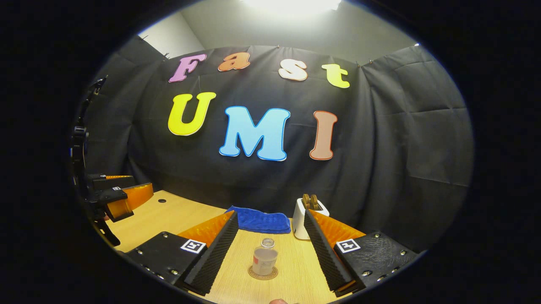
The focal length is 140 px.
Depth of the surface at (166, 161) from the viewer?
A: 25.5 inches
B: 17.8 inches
A
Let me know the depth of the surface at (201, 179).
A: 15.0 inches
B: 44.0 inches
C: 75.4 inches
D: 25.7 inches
D
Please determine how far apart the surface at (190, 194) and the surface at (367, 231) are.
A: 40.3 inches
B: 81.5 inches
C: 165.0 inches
A
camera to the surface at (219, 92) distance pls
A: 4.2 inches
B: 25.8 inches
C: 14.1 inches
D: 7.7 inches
B
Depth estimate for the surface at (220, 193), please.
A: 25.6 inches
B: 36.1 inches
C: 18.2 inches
A
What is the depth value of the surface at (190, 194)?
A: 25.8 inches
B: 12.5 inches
A
